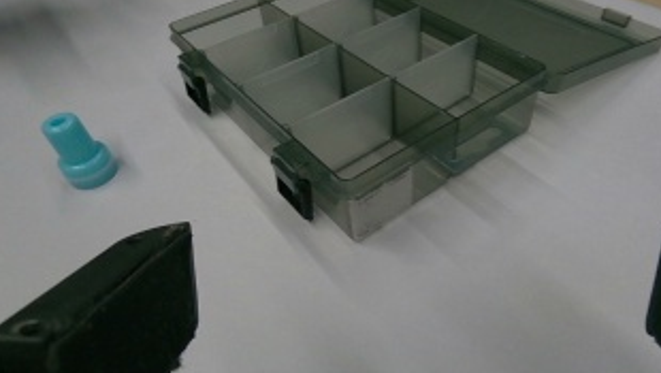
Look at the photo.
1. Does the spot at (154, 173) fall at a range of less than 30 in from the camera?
yes
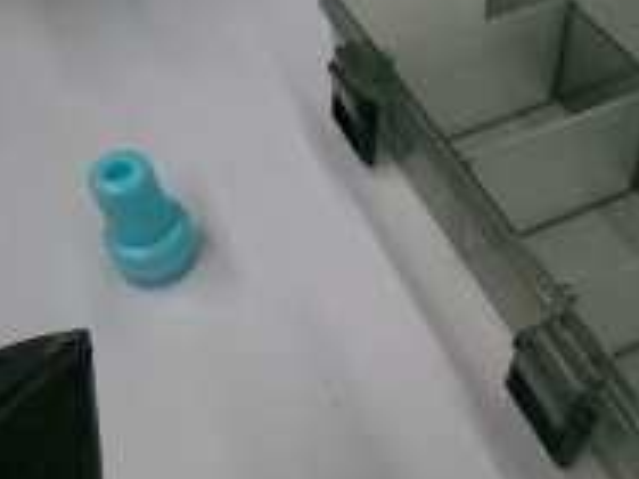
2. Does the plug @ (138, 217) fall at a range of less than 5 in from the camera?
no
